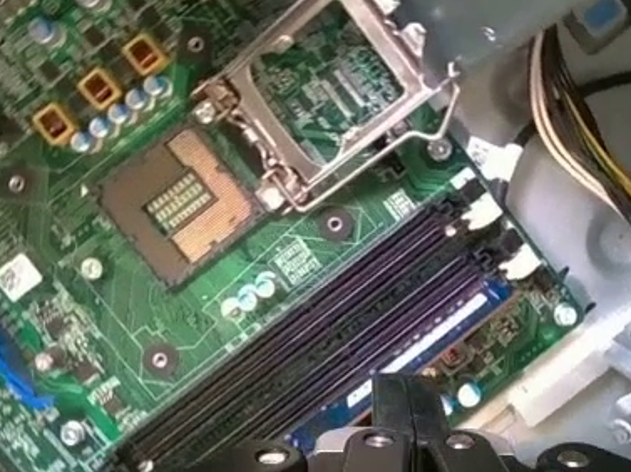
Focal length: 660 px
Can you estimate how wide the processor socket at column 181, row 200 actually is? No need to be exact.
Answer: around 4 cm
